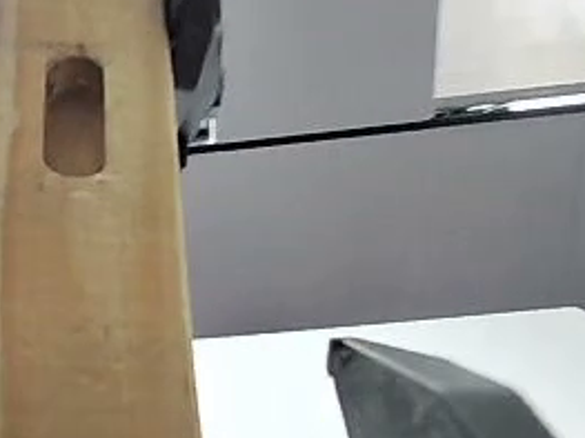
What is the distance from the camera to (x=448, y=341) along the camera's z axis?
2.884ft

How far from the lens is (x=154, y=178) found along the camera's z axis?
12.4cm

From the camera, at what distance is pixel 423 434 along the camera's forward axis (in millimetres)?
79

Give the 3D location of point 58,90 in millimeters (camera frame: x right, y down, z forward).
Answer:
(-46, -26, 131)

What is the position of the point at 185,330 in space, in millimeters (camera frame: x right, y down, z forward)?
(-18, 19, 112)

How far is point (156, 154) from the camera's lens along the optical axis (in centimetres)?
12.7

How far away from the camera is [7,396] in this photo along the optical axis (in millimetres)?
90

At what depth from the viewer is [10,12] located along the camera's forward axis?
0.14 meters

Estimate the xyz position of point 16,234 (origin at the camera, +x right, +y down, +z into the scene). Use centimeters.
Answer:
(-4.7, 0.2, 11.0)

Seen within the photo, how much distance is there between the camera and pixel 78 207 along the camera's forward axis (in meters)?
0.12

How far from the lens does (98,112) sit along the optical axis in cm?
13.1

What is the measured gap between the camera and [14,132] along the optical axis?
118 mm
